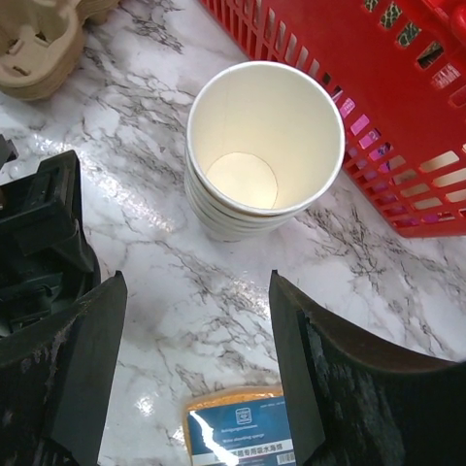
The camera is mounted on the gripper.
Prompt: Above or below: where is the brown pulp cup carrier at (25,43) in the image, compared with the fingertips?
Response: Above

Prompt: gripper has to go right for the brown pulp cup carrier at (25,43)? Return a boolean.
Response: False

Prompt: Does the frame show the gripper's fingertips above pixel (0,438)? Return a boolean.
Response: True

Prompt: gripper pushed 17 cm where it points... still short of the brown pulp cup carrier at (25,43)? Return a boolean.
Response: True

